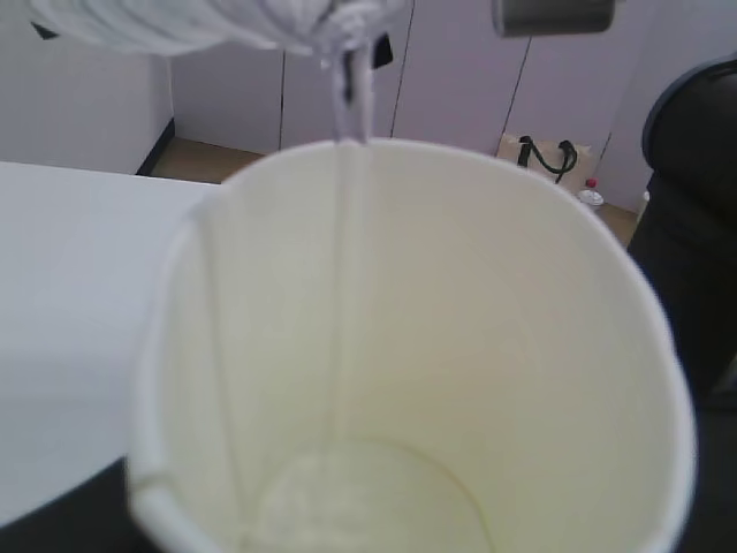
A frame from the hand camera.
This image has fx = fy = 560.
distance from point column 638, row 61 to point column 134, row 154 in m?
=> 1.68
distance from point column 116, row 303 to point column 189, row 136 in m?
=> 1.89
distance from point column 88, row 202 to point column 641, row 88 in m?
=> 2.04
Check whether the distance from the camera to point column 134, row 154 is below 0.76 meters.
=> no
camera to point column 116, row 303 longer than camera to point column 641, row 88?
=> no
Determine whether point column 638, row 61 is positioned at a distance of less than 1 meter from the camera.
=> no
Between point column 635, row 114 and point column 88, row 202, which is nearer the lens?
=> point column 88, row 202
